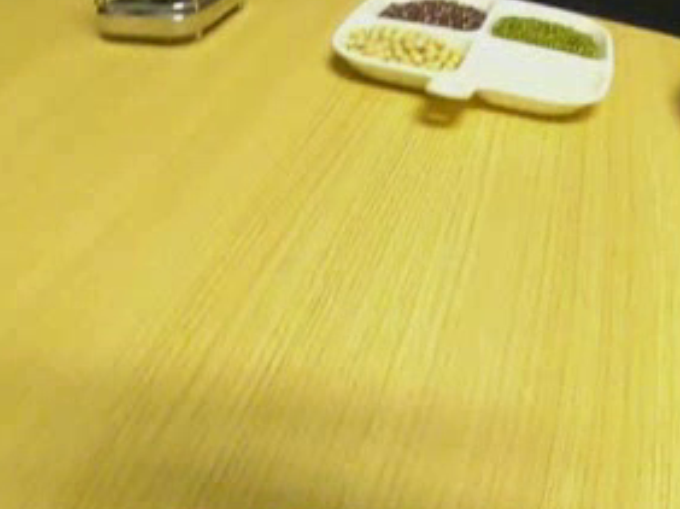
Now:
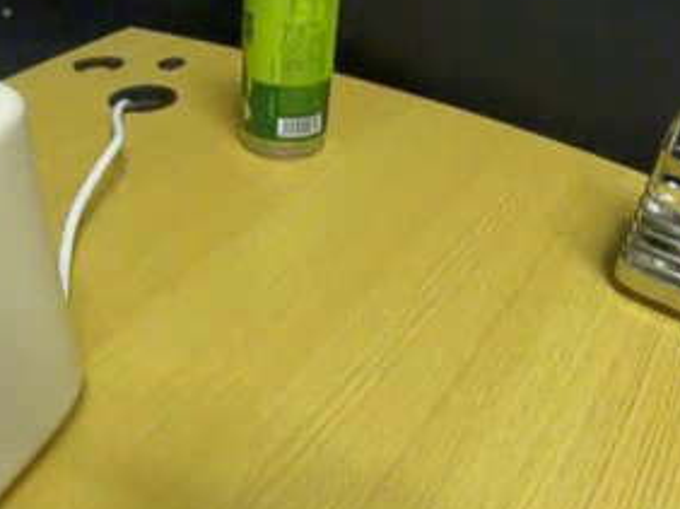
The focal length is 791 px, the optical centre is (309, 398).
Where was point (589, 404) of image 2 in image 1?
[31, 119]
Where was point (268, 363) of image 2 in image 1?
out of view
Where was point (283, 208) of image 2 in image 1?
out of view
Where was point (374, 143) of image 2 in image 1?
out of view
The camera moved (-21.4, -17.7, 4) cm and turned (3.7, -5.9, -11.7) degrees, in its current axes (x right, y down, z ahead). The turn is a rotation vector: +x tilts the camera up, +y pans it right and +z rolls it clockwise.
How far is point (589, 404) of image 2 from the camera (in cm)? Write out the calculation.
In image 1: (31, 119)
Lens distortion: too large to triangulate
Estimated depth ≈ 37.5 cm
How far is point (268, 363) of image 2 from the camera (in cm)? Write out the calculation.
In image 1: out of view, so can't triangulate
Estimated depth ≈ 37.8 cm
